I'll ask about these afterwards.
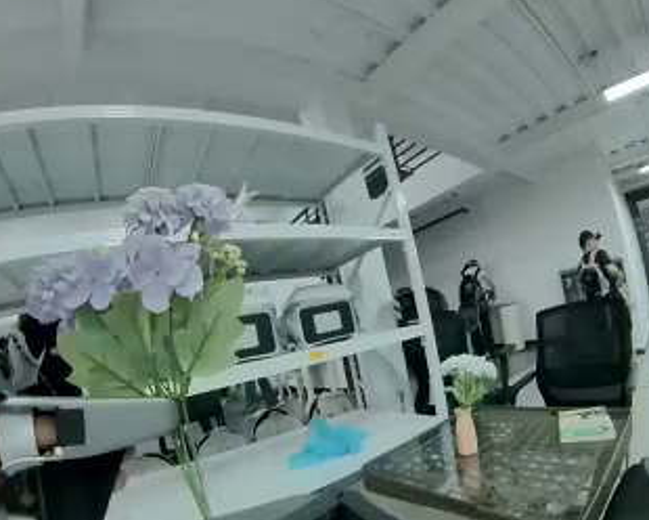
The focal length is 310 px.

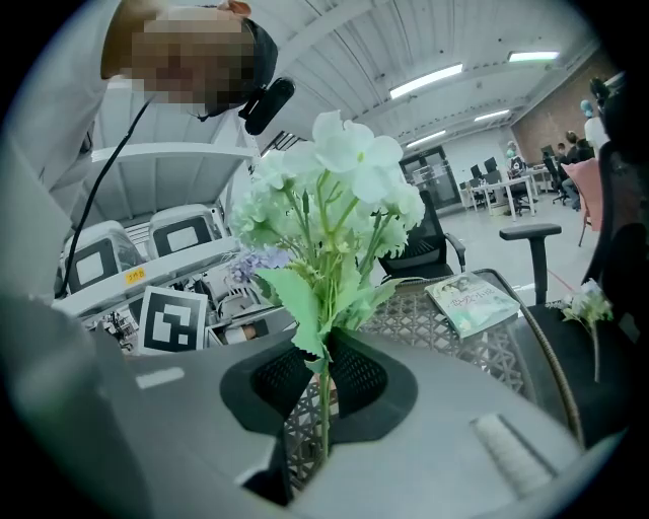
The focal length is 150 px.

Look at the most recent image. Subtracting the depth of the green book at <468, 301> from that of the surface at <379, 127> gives 246 cm.
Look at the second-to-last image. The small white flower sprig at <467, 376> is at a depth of 76 cm.
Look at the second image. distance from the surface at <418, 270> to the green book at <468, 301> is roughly 73 cm
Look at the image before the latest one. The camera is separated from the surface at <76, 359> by 17 cm.
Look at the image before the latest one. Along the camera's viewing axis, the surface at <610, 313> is 119 cm out.
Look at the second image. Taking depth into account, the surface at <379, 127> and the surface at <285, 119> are 233 cm apart.
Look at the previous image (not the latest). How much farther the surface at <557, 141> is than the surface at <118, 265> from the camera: 333 cm.
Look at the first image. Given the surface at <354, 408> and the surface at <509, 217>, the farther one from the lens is the surface at <509, 217>.
